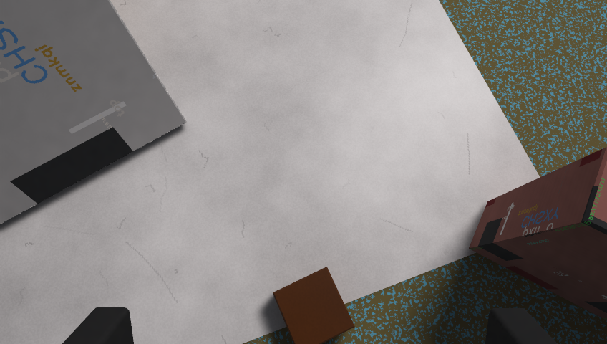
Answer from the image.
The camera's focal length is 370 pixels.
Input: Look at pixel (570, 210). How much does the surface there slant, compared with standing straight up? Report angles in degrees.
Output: 0°
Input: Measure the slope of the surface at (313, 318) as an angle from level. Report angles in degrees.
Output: 0°
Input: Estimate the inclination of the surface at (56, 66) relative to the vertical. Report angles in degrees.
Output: 31°
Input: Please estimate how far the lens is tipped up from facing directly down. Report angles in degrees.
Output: 17°
